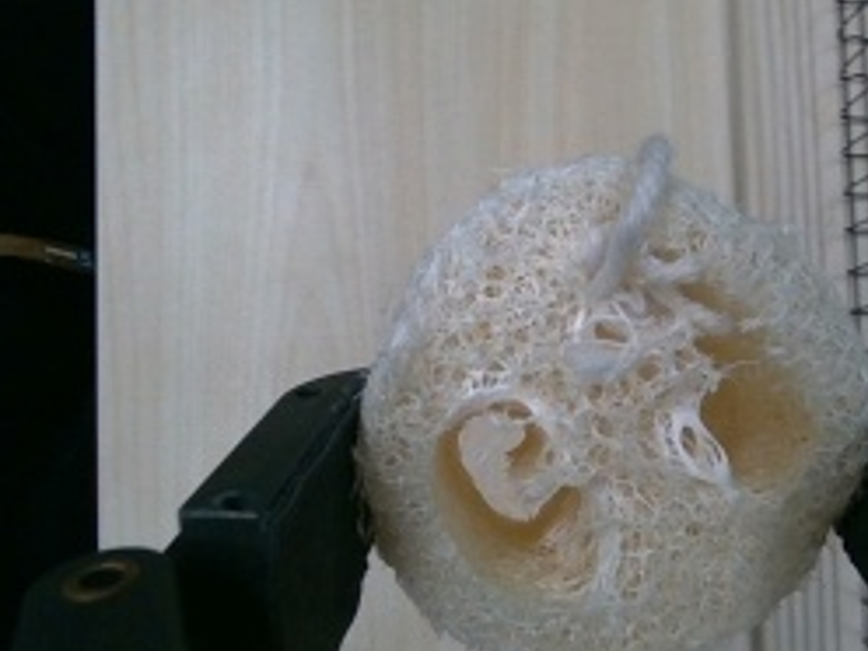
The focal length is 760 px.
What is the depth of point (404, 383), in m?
0.072
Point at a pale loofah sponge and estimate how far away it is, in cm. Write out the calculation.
Position in the image: (621, 404)
Edge pixels: (459, 638), (754, 220)
Size in pixels = √((754 − 459)² + (638 − 220)²) = 512 px
Real size ≈ 5.1 cm
Distance = focal length × real size ÷ size in pixels = 760 × 5.1 ÷ 512 = 7.6 cm
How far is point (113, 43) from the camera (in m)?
0.248
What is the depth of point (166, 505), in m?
0.240
